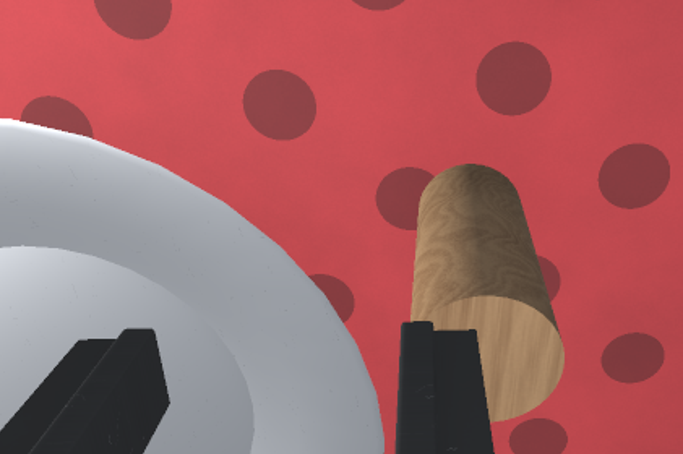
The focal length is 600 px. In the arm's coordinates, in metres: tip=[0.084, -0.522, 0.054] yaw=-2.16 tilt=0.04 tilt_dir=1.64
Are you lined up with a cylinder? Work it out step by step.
Cylinder: at (487, 284)
Where the gripper would land: (357, 155)
Error right in the image ≈ 0.040 m
Error up in the image ≈ -0.004 m
Image right, in the arm's axes = (cos(yaw), sin(yaw)) = (cos(-2.16), sin(-2.16)) = (-0.556, -0.831)
Image up, in the arm's axes = (-sin(yaw), cos(yaw)) = (0.831, -0.556)
Move = error right × image right + error up × image up = 0.040 × (-0.556, -0.831) + (-0.004) × (0.831, -0.556) = (-0.026, -0.031) m
Target = tip + move = (0.084, -0.522) + (-0.026, -0.031) = (0.058, -0.553) m
Length of the move = √((-0.026)² + (-0.031)²) = 0.040 m
Lined up (within 0.02 m)? 0.040 ≥ 0.02, so no
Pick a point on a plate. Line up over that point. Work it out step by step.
Plate: at (104, 265)
Where the gripper would land: (357, 155)
Error right in the image ≈ -0.094 m
Error up in the image ≈ -0.040 m
Image right, in the arm's axes = (cos(yaw), sin(yaw)) = (cos(-2.16), sin(-2.16)) = (-0.556, -0.831)
Image up, in the arm's axes = (-sin(yaw), cos(yaw)) = (0.831, -0.556)
Move = error right × image right + error up × image up = -0.094 × (-0.556, -0.831) + (-0.040) × (0.831, -0.556) = (0.019, 0.100) m
Target = tip + move = (0.084, -0.522) + (0.019, 0.100) = (0.103, -0.422) m
Length of the move = √(0.019² + 0.100²) = 0.102 m
Already lined up (within 0.02 m)? 0.102 ≥ 0.02, so no
